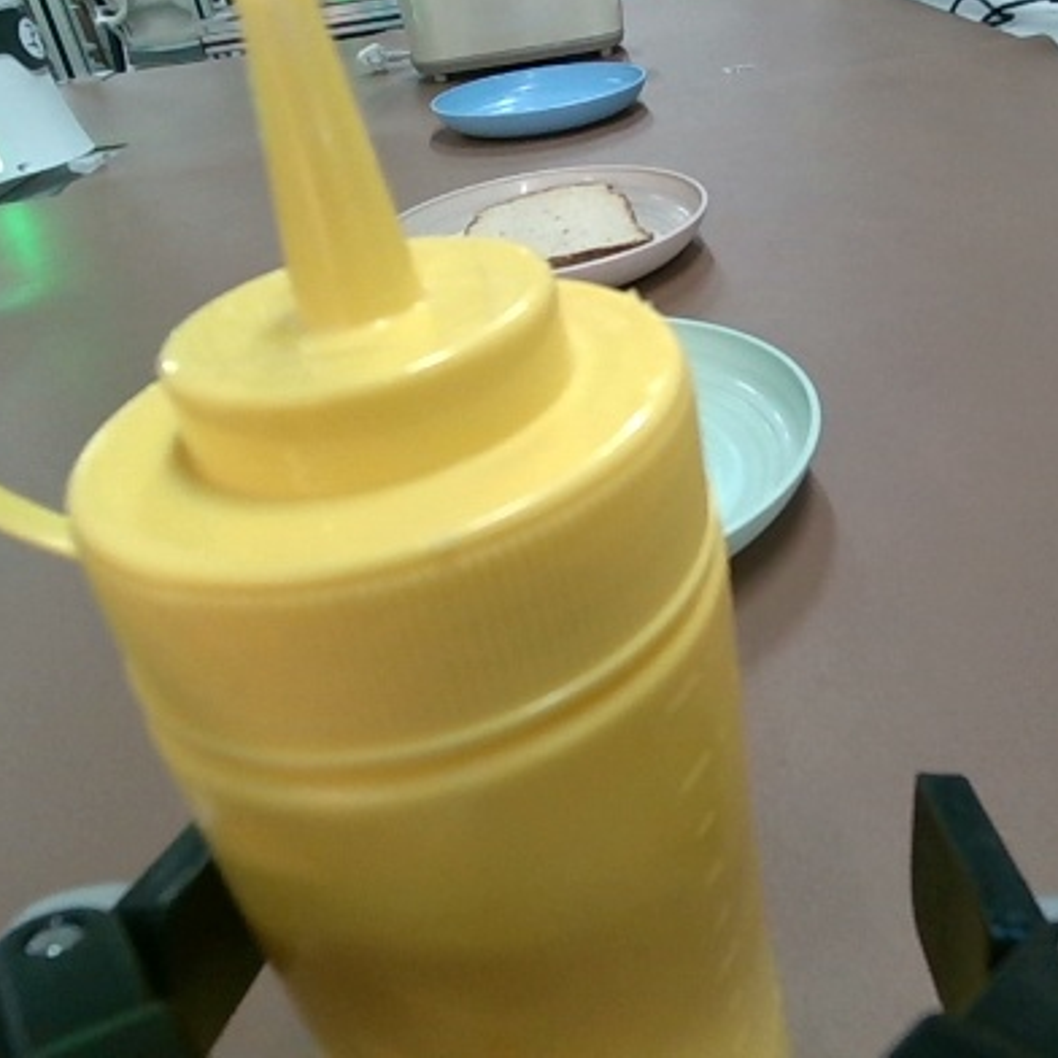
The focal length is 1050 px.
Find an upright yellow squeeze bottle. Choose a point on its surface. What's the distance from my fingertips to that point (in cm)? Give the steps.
Where the fingertips would meet: at (615, 795), depth ≈ 16.4 cm
Upright yellow squeeze bottle: at (449, 654), depth ≈ 7.9 cm
Forward = object depth − fingertip depth = 7.9 − 16.4 = -8.5 cm
Right of the fingertips ≈ -0.7 cm
Down from the fingertips ≈ -4.2 cm
Total distance = √(forward² + right² + down²) = √((-8.5)² + (-0.7)² + (-4.2)²) = 9.5 cm
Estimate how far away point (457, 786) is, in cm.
8.4
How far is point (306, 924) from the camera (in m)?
0.096
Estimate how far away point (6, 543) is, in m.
0.408
